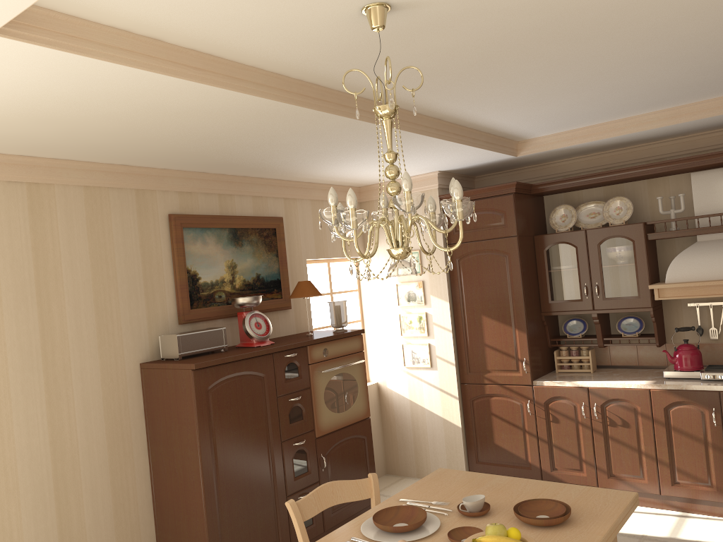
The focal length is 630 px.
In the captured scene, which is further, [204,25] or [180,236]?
[180,236]

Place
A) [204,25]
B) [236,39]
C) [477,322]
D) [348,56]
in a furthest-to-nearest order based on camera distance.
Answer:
1. [477,322]
2. [348,56]
3. [236,39]
4. [204,25]

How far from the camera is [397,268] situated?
2.02 meters

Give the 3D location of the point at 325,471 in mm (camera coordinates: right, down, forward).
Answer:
(-238, 1316, 4103)

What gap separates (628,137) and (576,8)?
91.8 inches

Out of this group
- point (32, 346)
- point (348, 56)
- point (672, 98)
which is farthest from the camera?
point (672, 98)

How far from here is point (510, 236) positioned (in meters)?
4.69

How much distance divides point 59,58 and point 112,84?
0.28m

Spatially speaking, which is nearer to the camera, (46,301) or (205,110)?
(205,110)

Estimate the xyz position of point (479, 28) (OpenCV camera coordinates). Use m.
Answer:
(0.44, -0.90, 2.33)

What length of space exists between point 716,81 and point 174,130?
2894 millimetres

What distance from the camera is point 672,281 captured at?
4.24 metres

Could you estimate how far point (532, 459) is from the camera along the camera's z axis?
183 inches

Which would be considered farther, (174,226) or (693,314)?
(693,314)

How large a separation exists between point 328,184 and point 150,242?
1.73 metres

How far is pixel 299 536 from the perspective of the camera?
2.55m

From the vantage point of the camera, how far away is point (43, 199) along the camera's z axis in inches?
129

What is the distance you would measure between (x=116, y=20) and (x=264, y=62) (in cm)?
63

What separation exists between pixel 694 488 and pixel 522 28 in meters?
3.21

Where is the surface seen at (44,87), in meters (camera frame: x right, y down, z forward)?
(-1.12, -0.65, 2.22)

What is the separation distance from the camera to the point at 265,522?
12.0ft

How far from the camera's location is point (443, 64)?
8.87ft

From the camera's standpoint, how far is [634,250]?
4.43 metres
